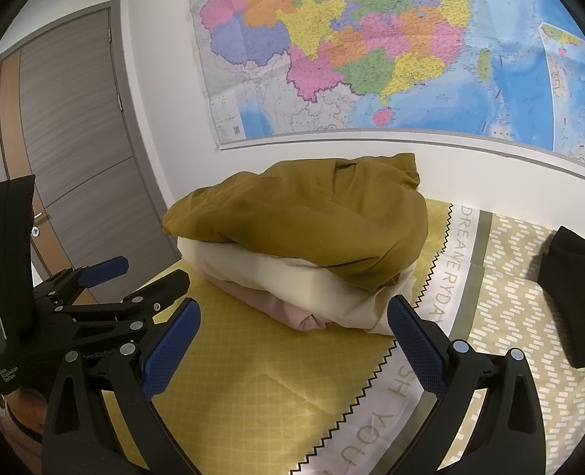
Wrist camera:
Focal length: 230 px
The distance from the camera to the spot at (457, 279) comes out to 23.0cm.
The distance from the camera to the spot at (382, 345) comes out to 19.1cm.
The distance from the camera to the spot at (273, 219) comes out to 23.6cm.
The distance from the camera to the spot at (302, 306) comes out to 21.4cm.
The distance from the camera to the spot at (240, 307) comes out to 27.9cm.
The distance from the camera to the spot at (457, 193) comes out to 29.6cm.
